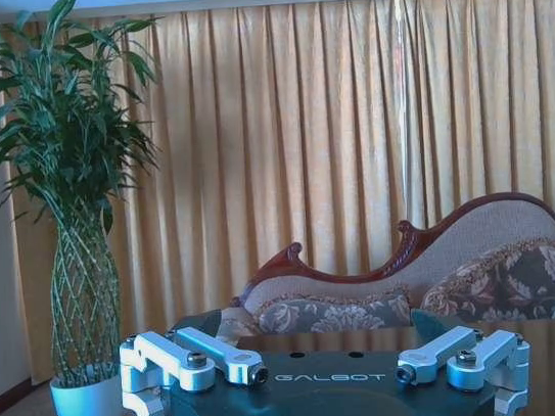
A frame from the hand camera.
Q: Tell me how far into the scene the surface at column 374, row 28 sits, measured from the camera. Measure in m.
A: about 2.51 meters
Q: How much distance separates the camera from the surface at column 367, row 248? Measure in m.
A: about 2.54 meters
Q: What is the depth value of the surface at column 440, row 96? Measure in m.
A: about 2.52 meters
